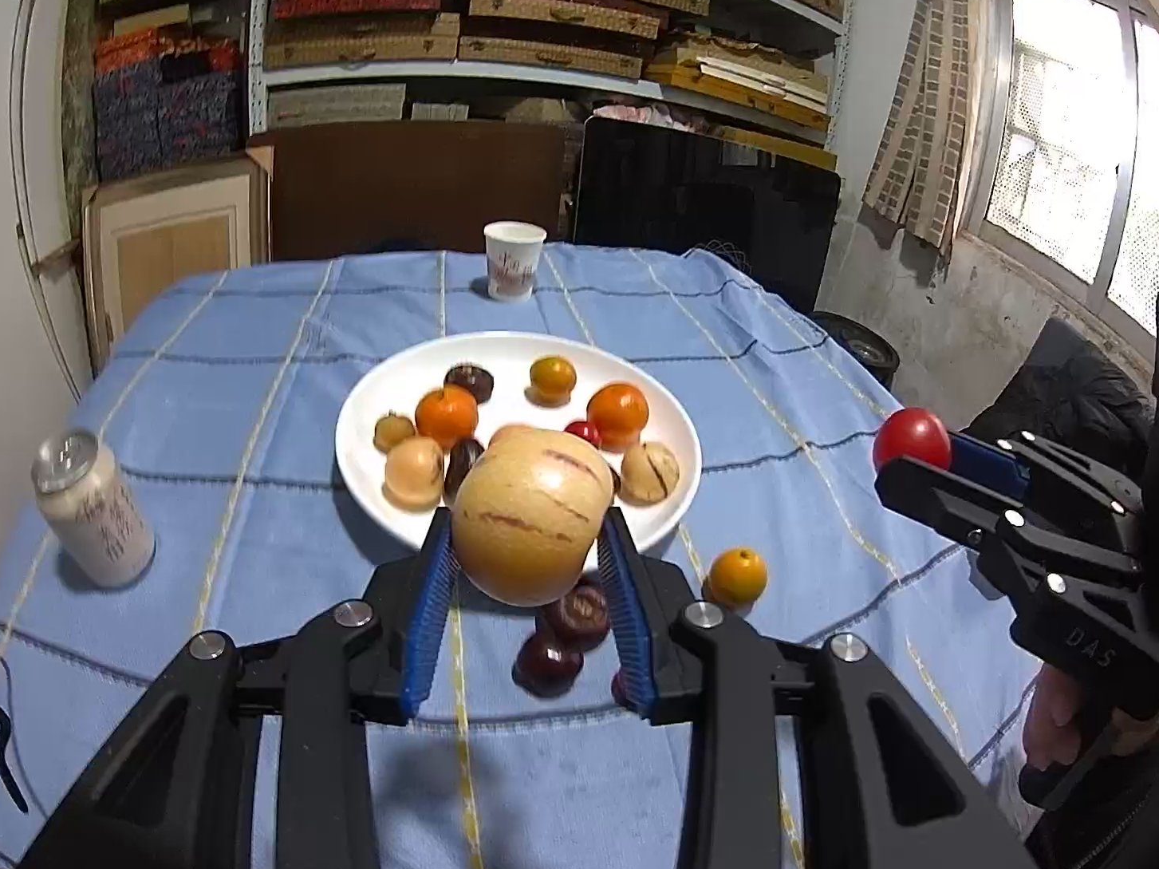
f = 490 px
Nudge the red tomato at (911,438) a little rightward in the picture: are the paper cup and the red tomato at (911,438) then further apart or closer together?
Further apart.

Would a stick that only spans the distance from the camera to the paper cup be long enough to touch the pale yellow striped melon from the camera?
Yes.

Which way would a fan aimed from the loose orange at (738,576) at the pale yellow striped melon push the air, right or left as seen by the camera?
Left.

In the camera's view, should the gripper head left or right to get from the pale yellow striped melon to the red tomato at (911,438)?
Right.

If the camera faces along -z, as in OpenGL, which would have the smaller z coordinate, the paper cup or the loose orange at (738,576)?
The paper cup.

